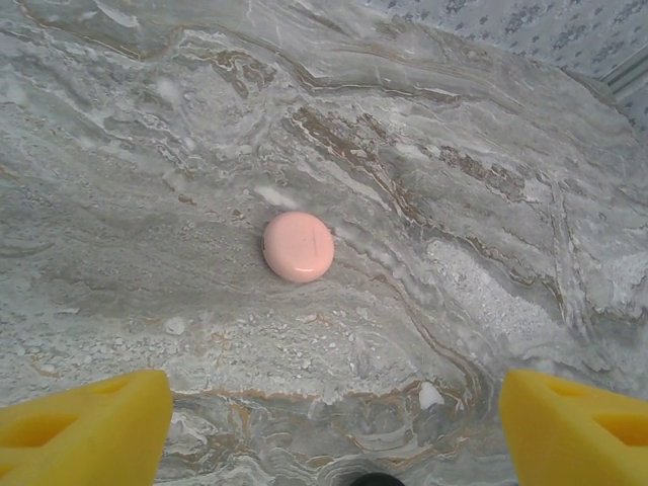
Q: Estimate the camera's range to the spot at (x=383, y=170). (in millimeters)
A: 353
Q: Say how far the spot at (x=402, y=344) is from the spot at (x=593, y=144). (in millimeters)
A: 487
Q: What's the z-distance of the spot at (x=402, y=344) from the camera? (in millimeters)
A: 289
Q: Of the spot at (x=593, y=144) and the spot at (x=316, y=441), which one is farther from the camera?
A: spot at (x=593, y=144)
Q: The spot at (x=316, y=441) from the spot at (x=140, y=305), distance? (in millimeters)
A: 130
Q: If I drew a straight line from the spot at (x=58, y=49) to the spot at (x=23, y=27), how long would it be? (in millimeters)
A: 22
